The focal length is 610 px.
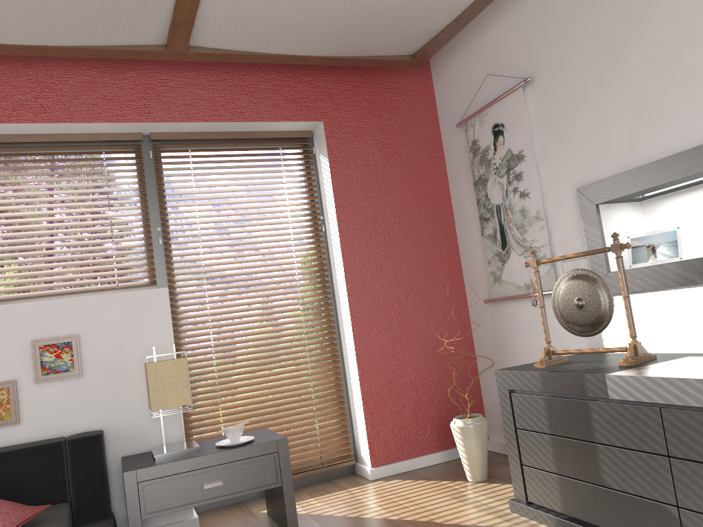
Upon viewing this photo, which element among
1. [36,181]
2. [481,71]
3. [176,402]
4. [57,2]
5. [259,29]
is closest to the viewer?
[57,2]

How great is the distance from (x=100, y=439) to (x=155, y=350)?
1.61 ft

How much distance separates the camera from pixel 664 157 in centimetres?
242

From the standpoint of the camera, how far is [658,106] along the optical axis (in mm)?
2427

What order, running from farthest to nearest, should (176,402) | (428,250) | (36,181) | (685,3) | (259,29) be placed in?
(428,250) > (36,181) > (259,29) > (176,402) > (685,3)

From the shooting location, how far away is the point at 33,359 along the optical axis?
2.81m

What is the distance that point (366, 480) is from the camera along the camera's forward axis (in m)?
3.44

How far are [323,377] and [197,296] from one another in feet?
2.88

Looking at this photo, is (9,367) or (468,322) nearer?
(9,367)

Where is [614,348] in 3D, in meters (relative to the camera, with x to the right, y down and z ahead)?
(1.01, 0.33, 2.35)

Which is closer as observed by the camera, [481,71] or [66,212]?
[66,212]

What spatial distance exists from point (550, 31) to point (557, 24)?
0.18ft

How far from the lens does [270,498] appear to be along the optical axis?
2.97 m

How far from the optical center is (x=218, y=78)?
3.43 metres

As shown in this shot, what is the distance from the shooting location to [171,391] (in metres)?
2.74

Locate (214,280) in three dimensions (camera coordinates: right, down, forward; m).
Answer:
(-0.78, 0.10, 3.46)

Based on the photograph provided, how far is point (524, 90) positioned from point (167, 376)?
2.26m

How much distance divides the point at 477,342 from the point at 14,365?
252 cm

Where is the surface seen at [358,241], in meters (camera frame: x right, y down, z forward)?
(0.04, -0.13, 3.61)

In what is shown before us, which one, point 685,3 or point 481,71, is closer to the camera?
point 685,3

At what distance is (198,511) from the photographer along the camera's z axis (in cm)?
328

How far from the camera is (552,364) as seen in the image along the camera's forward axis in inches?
99.8

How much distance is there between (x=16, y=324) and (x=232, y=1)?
177 centimetres
